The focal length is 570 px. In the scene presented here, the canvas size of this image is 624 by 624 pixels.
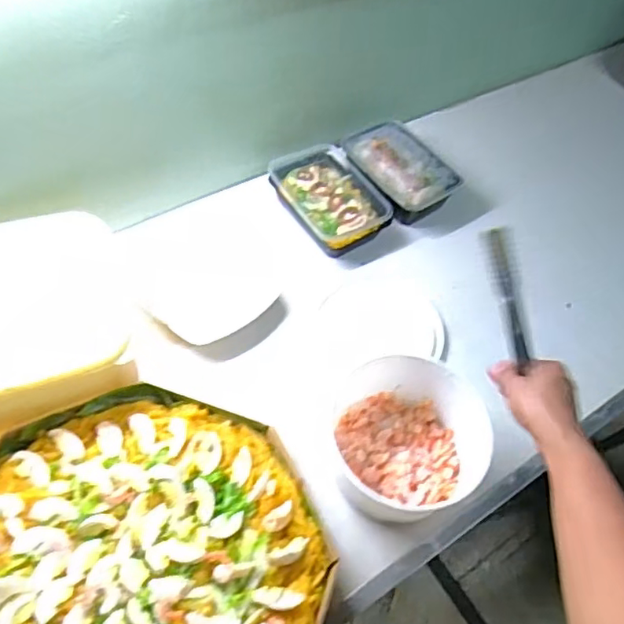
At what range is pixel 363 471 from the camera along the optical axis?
1.999 ft

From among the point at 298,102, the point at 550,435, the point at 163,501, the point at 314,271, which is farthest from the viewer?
the point at 298,102

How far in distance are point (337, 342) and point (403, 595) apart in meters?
0.747

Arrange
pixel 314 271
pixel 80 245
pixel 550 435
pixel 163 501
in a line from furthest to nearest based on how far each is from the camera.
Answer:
pixel 314 271 > pixel 80 245 > pixel 163 501 > pixel 550 435

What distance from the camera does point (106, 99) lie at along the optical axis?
0.636m

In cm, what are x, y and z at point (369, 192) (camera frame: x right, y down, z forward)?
(8.4, -17.5, 82.4)

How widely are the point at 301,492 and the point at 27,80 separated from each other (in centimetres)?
49.8

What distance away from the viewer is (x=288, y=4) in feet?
2.463

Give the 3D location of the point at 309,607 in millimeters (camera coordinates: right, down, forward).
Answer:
(-3, 272, 520)

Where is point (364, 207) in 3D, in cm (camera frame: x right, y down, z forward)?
(7.5, -14.9, 81.0)

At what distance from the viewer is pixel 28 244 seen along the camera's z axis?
0.675 metres

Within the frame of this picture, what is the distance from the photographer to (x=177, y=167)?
771 millimetres

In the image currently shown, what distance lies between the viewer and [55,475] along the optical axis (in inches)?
22.10

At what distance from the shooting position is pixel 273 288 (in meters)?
0.751

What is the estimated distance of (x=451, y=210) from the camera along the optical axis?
2.765ft

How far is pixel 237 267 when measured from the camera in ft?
2.543

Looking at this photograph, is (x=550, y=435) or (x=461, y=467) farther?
(x=461, y=467)

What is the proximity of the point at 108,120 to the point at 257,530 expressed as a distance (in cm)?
48.3

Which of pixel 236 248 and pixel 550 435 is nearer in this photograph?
pixel 550 435

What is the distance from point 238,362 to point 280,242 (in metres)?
0.195

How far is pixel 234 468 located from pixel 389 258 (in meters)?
0.380

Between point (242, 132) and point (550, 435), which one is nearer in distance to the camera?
point (550, 435)

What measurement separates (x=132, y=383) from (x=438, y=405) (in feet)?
1.149
